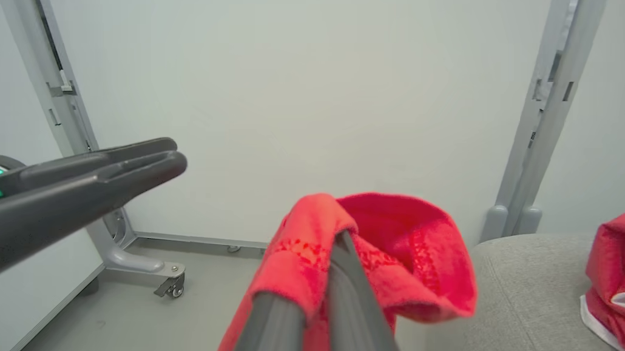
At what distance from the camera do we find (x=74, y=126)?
2.145 feet

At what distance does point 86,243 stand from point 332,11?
0.738 metres

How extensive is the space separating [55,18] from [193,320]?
0.728 meters

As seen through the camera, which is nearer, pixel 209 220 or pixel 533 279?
pixel 533 279

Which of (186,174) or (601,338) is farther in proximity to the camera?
(186,174)

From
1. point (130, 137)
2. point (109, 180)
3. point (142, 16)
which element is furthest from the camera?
point (130, 137)

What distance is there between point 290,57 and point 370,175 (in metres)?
0.298

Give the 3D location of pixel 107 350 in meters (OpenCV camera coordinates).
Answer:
(-0.442, 0.376, 0.605)

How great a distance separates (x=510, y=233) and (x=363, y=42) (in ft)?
1.734

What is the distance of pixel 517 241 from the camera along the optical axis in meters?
0.395

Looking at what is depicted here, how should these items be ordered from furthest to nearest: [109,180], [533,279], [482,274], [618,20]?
[618,20] > [482,274] > [533,279] > [109,180]

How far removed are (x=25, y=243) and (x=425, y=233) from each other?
15.4cm

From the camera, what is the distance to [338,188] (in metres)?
0.691

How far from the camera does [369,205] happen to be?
12.5cm

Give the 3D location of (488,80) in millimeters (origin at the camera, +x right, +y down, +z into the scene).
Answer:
(322, -172, 548)

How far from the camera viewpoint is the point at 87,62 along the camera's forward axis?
640mm

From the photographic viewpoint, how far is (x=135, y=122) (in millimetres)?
690

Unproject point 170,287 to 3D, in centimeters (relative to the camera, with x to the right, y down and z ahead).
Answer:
(-34.4, 27.3, 70.2)

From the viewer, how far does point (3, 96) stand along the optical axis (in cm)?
49.5

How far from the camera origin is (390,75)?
0.568 m

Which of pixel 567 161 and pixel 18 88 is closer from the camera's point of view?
pixel 18 88

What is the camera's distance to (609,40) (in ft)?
1.600

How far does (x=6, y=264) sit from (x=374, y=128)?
0.582 m
